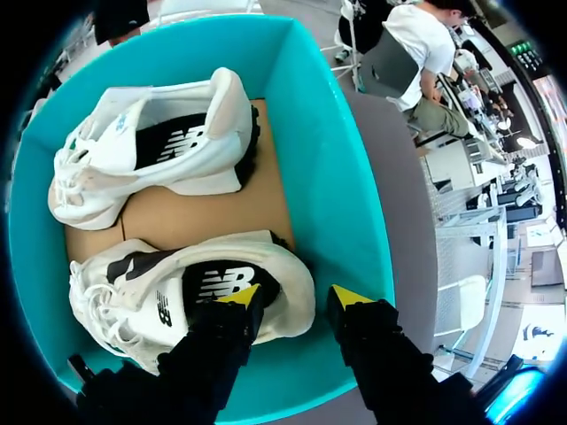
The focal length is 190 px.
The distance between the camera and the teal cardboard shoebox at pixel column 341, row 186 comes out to 11cm.
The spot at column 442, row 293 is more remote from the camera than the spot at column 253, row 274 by 134cm.
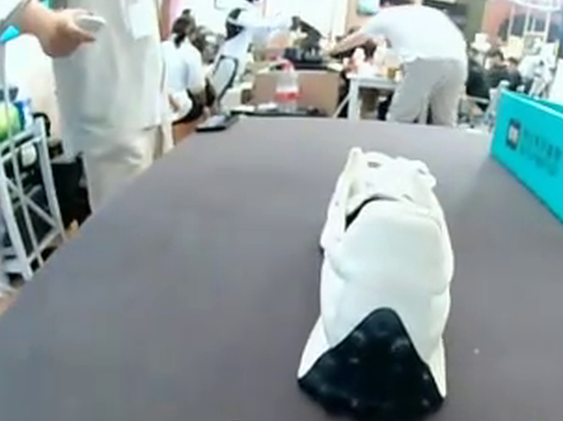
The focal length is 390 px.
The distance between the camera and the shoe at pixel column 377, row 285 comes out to 17cm.
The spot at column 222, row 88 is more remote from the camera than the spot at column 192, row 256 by 293cm.
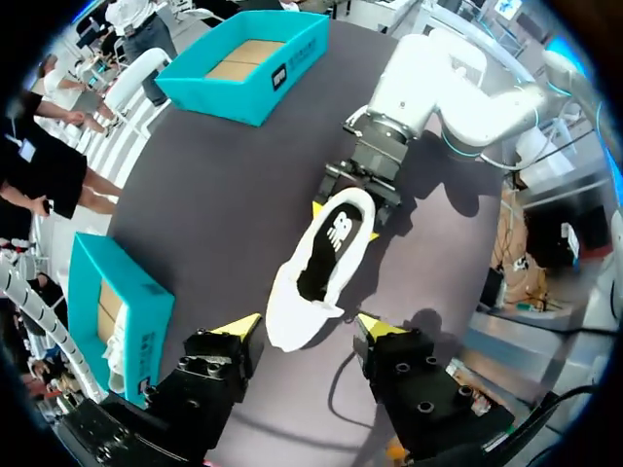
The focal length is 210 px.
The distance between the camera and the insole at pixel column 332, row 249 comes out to 34cm.
